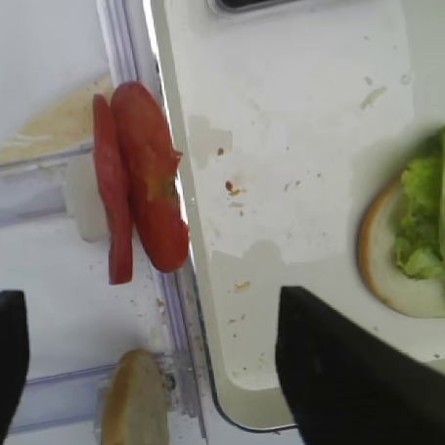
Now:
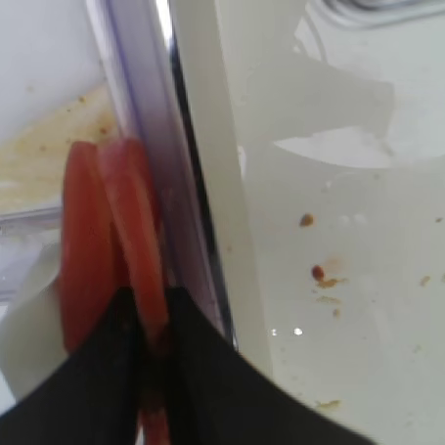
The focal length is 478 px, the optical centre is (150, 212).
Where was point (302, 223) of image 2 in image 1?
[218, 153]
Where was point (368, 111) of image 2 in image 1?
[244, 87]
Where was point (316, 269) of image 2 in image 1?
[228, 183]
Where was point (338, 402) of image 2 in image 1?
[249, 282]
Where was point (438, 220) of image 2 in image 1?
[288, 149]
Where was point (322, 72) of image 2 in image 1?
[220, 67]
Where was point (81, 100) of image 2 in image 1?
[95, 83]
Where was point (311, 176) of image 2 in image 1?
[220, 124]
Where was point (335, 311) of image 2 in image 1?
[241, 212]
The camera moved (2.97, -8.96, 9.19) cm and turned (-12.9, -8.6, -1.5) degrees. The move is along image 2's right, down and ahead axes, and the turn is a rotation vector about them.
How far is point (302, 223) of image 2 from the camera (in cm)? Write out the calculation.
Same point in image 1: (218, 153)
Lens distortion: small
With the camera's turn undone = (218, 153) rotated by (12.9, 8.6, 1.5) degrees = (303, 37)
Shift in y = 37 − 223 = -186 px
Pixels from centre = 37 − 212 = -175 px
Depth = (focal length × move down − pixels from centre × move ahead) ÷ shift = (478 × (-8.96) − (-175) × 9.19) ÷ (-186) = (-4282.88 − (-1608.25)) ÷ (-186) = -2674.63 ÷ (-186) = 14.4 cm
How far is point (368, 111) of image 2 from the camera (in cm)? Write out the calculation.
Same point in image 1: (244, 87)
Lens distortion: small
With the camera's turn undone = (244, 87) rotated by (12.9, 8.6, 1.5) degrees = (340, -43)
Shift in y = -43 − 111 = -154 px
Pixels from centre = -43 − 212 = -255 px
Depth = (focal length × move down − pixels from centre × move ahead) ÷ shift = (478 × (-8.96) − (-255) × 9.19) ÷ (-154) = (-4282.88 − (-2343.45)) ÷ (-154) = -1939.43 ÷ (-154) = 12.6 cm
